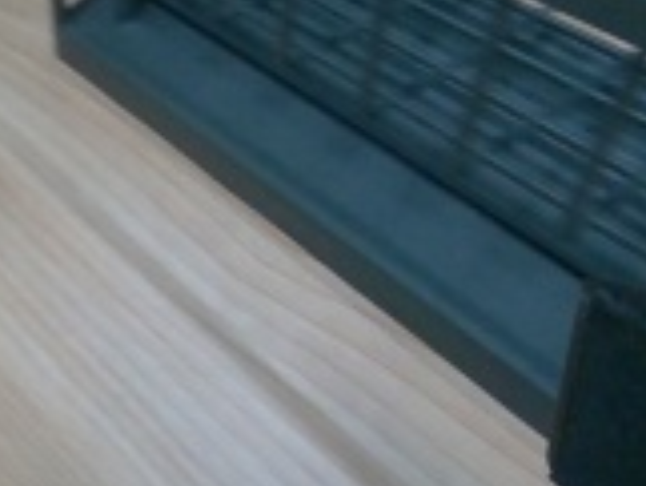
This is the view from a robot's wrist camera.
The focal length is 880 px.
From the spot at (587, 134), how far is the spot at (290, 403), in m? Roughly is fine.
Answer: About 0.11 meters.
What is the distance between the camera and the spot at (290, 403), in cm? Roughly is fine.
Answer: About 21 centimeters.
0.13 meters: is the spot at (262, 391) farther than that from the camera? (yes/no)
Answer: Yes.
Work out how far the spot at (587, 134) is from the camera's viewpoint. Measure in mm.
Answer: About 250 millimeters.
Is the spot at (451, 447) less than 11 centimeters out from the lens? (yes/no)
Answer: No.
